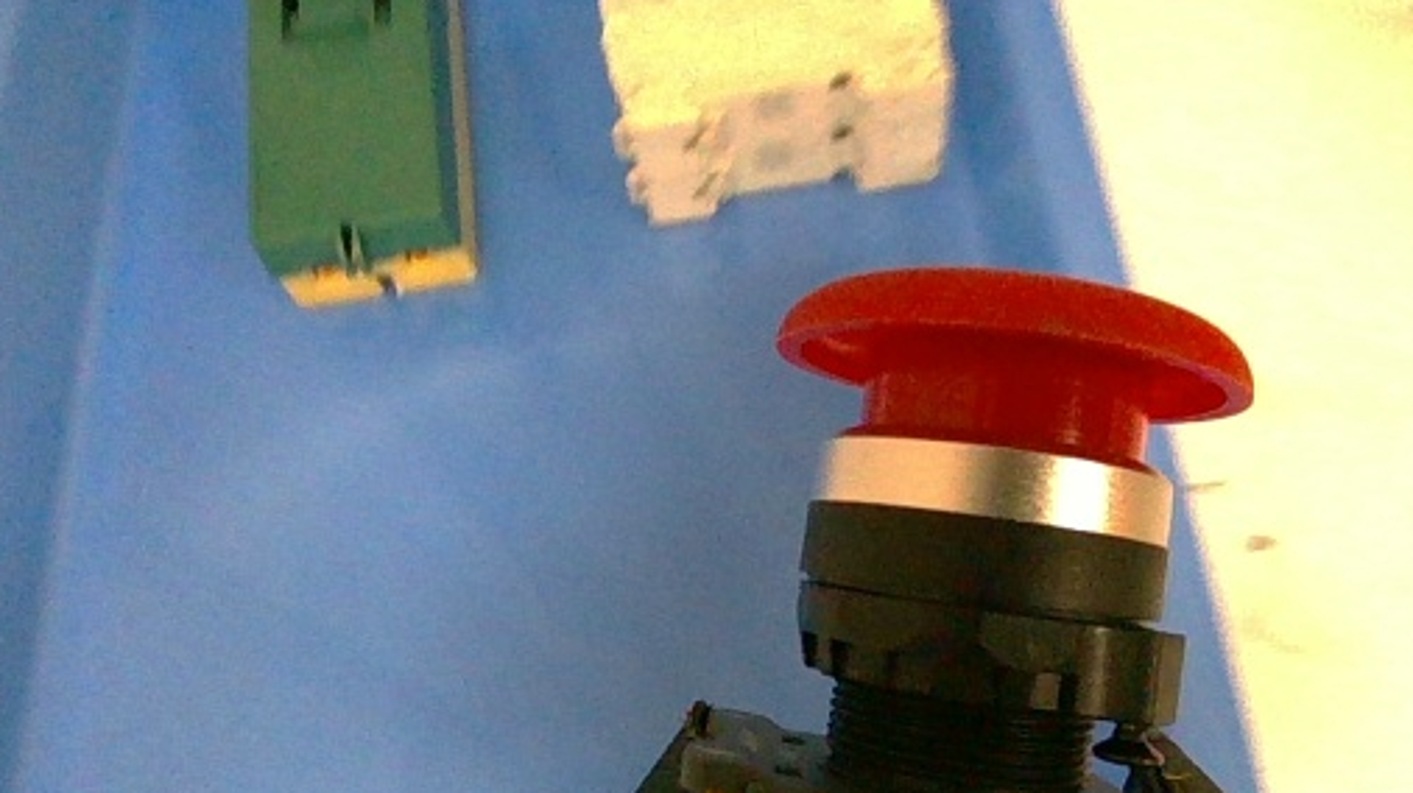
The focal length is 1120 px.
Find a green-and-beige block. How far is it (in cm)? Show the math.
Location: (347, 57)
Opposite edges: (247, 58), (461, 39)
Size in the image = sqrt((461 - 247)^2 + (58 - 39)^2) = 215 px
Physical size ≈ 4.8 cm
Distance = focal length * physical size / size in the image = 1120 * 4.8 / 215 = 25.0 cm
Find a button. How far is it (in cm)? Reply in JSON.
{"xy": [989, 643], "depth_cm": 7.8}
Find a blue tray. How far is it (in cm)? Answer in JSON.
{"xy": [166, 727], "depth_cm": 22.4}
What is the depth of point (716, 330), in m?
0.257
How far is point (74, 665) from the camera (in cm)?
22.8
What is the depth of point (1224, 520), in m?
0.246
